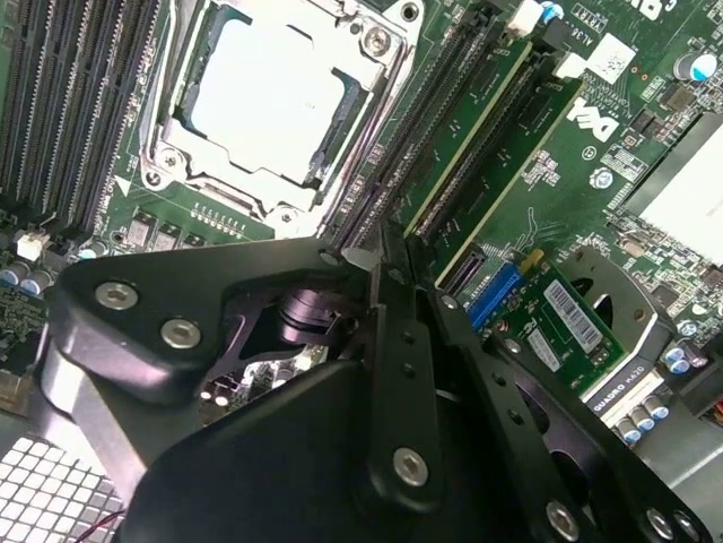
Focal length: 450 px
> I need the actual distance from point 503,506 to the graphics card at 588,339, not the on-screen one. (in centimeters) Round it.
Just about 8cm.
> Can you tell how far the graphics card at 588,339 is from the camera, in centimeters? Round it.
Approximately 13cm.
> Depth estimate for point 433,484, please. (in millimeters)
Depth: 63mm.
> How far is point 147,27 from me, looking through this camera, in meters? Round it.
Approximately 0.14m.
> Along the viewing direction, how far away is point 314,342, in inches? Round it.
4in.
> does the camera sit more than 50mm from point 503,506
yes
